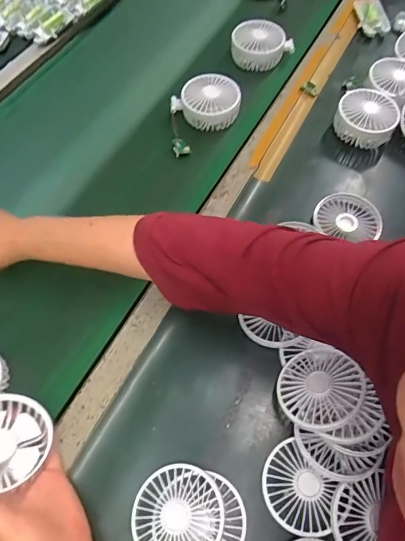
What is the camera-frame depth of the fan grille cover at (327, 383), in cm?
41.3
